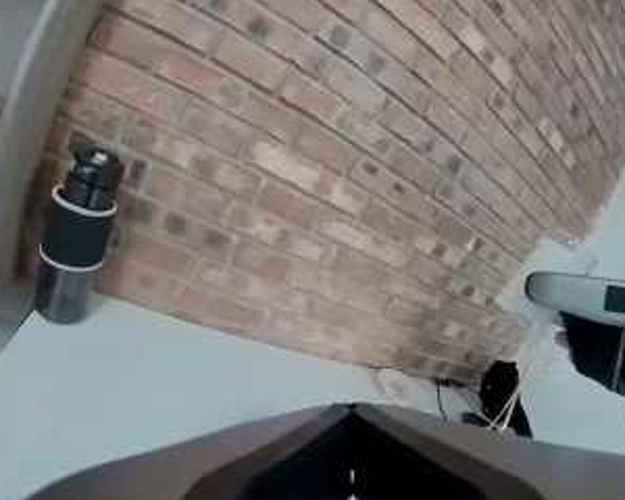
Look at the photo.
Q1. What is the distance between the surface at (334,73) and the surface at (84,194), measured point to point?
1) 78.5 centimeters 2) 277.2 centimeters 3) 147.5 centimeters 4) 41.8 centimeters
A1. 4) 41.8 centimeters

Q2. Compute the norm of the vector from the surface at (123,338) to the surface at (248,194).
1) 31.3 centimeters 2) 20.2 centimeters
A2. 1) 31.3 centimeters

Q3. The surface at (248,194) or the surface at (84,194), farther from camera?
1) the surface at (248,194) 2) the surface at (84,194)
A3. 1) the surface at (248,194)

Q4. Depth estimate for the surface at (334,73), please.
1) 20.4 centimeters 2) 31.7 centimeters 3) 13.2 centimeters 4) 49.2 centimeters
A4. 4) 49.2 centimeters

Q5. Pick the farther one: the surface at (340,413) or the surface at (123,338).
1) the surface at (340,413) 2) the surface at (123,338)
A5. 2) the surface at (123,338)

